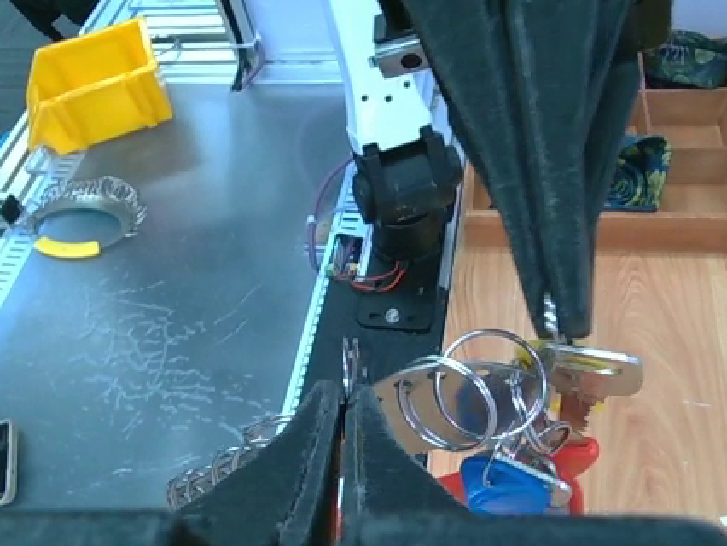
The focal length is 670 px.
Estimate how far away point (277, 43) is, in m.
0.852
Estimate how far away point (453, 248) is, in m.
0.654
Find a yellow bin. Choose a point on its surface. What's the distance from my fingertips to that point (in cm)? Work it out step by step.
Where the fingertips would meet: at (344, 400), depth: about 14.9 cm
Yellow bin: at (96, 91), depth: about 76.5 cm
Forward = object depth - fingertip depth = 76.5 - 14.9 = 61.6 cm
Right of the fingertips: about -31.5 cm
Down from the fingertips: about -27.7 cm
Straight-line distance = sqrt(forward^2 + right^2 + down^2) = sqrt(61.6^2 + (-31.5)^2 + (-27.7)^2) = 74.5 cm
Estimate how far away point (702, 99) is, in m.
0.671
